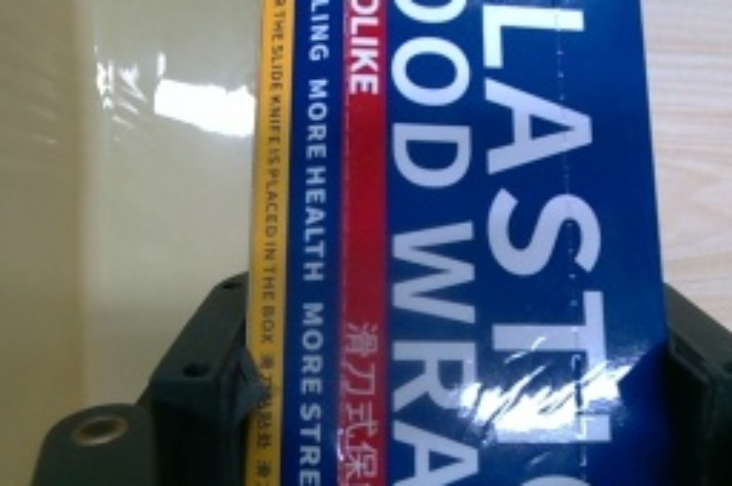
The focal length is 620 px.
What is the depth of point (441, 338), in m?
0.08
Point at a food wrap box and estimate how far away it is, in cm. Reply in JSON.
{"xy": [456, 467], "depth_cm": 7.7}
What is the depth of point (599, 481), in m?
0.08
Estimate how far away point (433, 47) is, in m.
0.09
